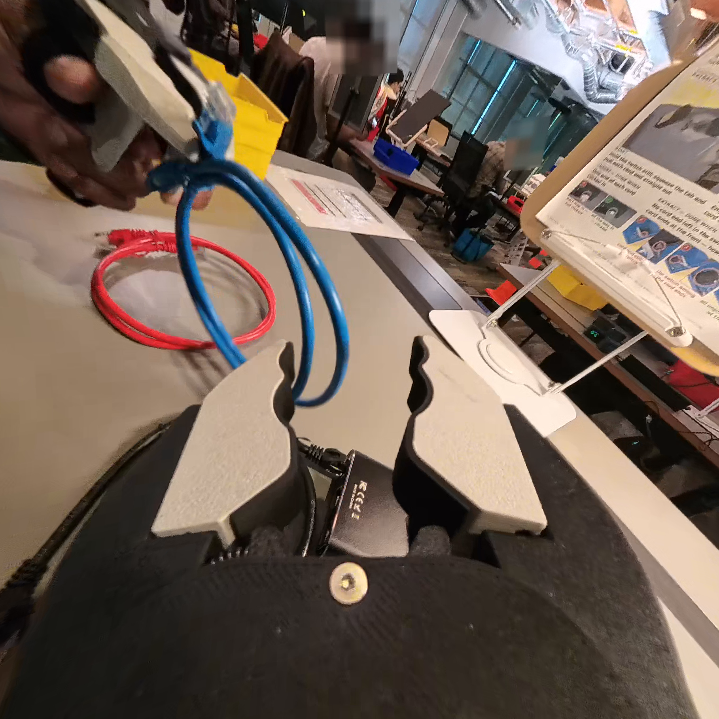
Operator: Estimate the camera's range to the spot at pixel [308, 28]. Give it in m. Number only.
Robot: 2.89
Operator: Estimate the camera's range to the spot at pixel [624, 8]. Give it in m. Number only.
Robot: 4.36
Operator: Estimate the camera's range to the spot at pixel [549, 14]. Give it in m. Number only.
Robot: 5.03
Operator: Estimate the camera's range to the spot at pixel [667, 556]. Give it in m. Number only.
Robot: 0.34
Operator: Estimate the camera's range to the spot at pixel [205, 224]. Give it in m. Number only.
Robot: 0.38
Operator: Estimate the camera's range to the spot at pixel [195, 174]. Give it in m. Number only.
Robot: 0.16
